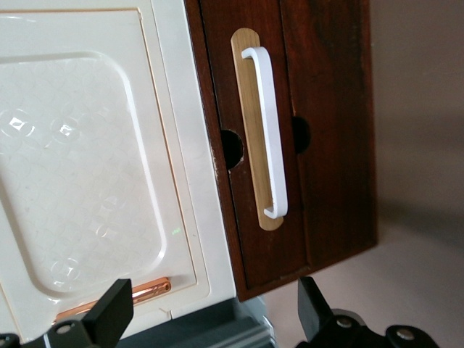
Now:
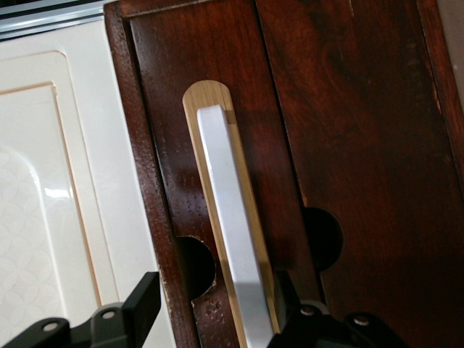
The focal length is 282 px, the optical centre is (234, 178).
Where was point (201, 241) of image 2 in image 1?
[236, 133]
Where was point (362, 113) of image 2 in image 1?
[327, 63]
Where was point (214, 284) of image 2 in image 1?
[242, 160]
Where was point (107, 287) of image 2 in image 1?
[177, 160]
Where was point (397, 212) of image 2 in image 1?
[337, 122]
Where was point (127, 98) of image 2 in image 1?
[194, 31]
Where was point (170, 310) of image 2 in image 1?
[216, 175]
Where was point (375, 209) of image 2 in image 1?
[327, 120]
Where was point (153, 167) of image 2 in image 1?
[209, 82]
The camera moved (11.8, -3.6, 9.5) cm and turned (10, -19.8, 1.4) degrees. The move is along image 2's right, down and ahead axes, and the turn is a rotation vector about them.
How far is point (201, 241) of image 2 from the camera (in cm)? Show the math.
Match in image 1: (236, 133)
Lens distortion: small
Corrected for the turn = (236, 133) rotated by (-10, 19.8, -1.4) degrees = (337, 181)
Disparity in x = 337 - 201 = 136 px
Pixels from centre = 337 - 234 = 103 px
Depth = (focal length * move right - pixels from centre * move ahead) / disparity = (282 * 11.8 - 103 * 9.5) / 136 = (3327.6 - 978.5) / 136 = 2349.1 / 136 = 17.3 cm
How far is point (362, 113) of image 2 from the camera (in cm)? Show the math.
Match in image 1: (327, 63)
Lens distortion: small
Corrected for the turn = (327, 63) rotated by (-10, 19.8, -1.4) degrees = (441, 97)
Disparity in x = 441 - 362 = 79 px
Pixels from centre = 441 - 234 = 207 px
Depth = (focal length * move right - pixels from centre * move ahead) / disparity = (282 * 11.8 - 207 * 9.5) / 79 = (3327.6 - 1966.5) / 79 = 1361.1 / 79 = 17.2 cm
